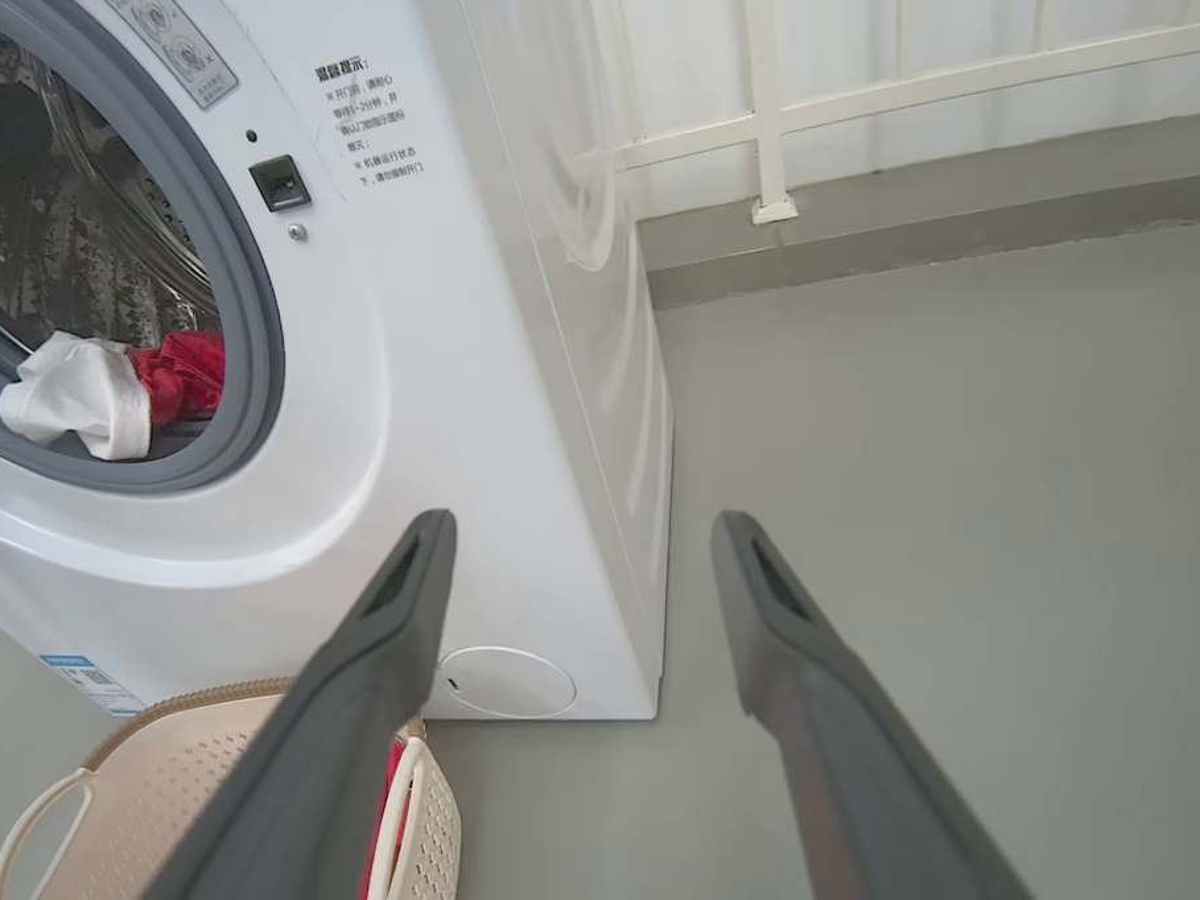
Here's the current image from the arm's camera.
- I'd like the distance from the camera to the washing machine at (390,271).
- Roughly 30.0 cm.
- Please tell me whether the basket at (149,776) or the white cloth at (79,393) is farther from the camera.
- The basket.
- I need the width of the white cloth at (79,393).
- Roughly 8.5 cm.
